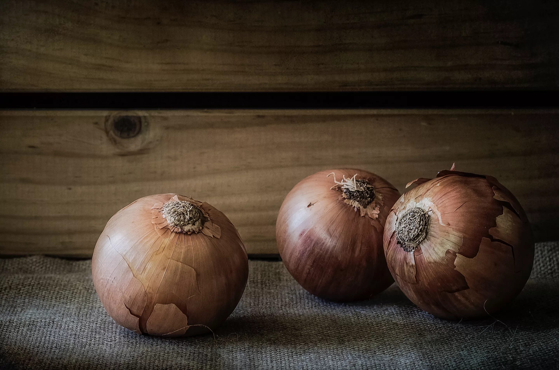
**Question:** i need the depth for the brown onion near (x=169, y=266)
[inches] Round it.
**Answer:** 13 inches

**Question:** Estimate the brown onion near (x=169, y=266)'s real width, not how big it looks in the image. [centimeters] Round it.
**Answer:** 7 centimeters

